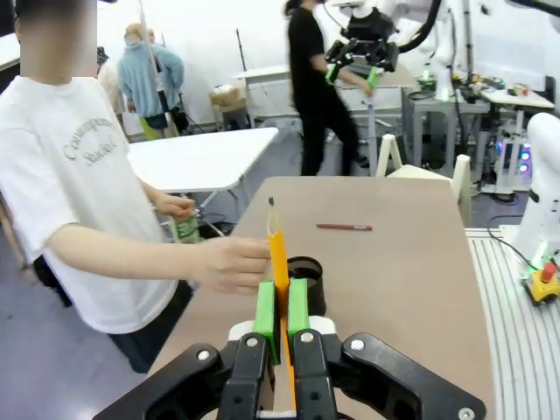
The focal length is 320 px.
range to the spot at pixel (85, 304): 1.9 feet
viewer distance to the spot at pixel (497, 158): 7.0 feet
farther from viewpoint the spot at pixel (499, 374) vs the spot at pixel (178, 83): The spot at pixel (178, 83)
